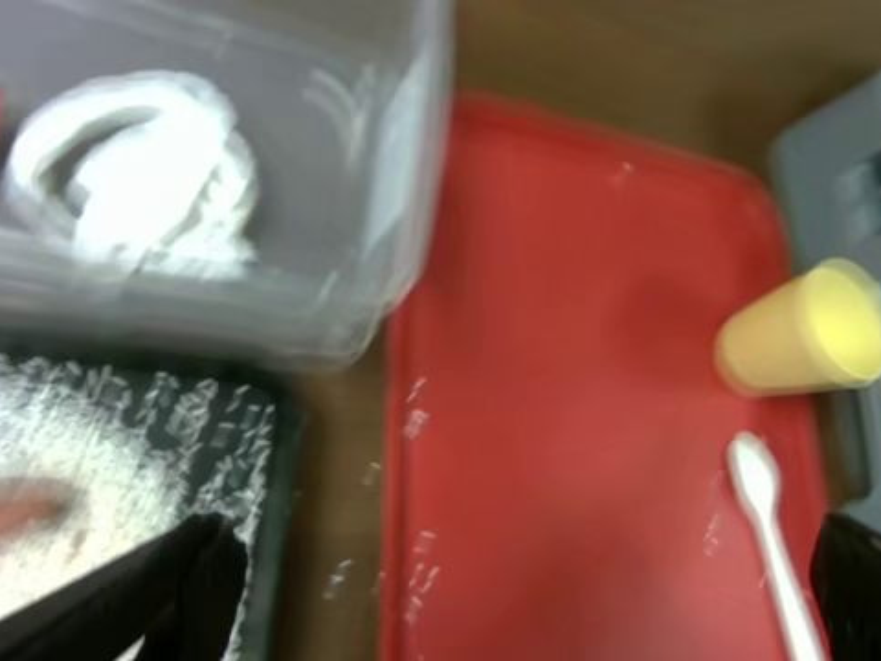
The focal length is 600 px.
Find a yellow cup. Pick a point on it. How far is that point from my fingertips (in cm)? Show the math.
Where the fingertips would meet: pixel (520, 543), depth ≈ 9.5 cm
Yellow cup: pixel (806, 342), depth ≈ 32.6 cm
Ahead = object depth - fingertip depth = 32.6 - 9.5 = 23.1 cm
Right of the fingertips ≈ 15.5 cm
Down from the fingertips ≈ -2.8 cm
Straight-line distance = √(ahead² + right² + down²) = √(23.1² + 15.5² + (-2.8)²) = 28.0 cm
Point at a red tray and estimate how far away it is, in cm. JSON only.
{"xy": [573, 551], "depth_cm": 32.6}
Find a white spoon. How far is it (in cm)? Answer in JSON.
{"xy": [749, 458], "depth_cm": 39.2}
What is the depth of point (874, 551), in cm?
7.8
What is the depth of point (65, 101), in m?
0.256
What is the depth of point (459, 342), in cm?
33.1
